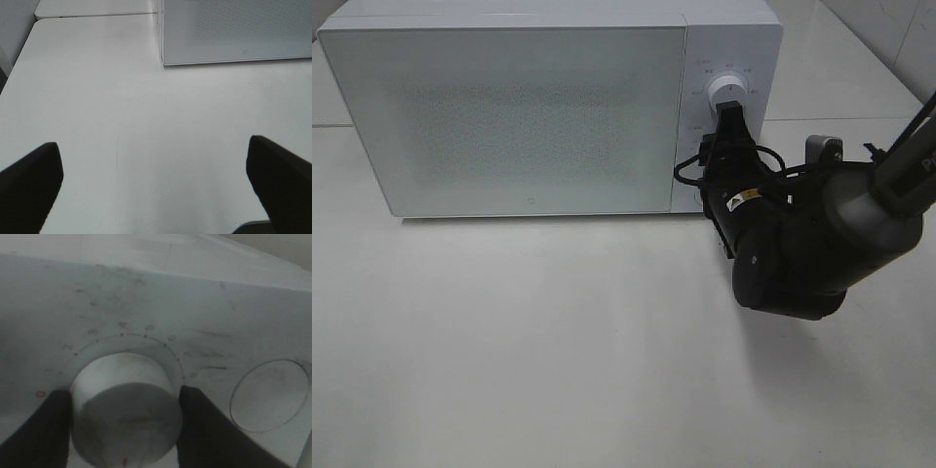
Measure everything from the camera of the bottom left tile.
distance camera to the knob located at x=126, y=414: 11 centimeters
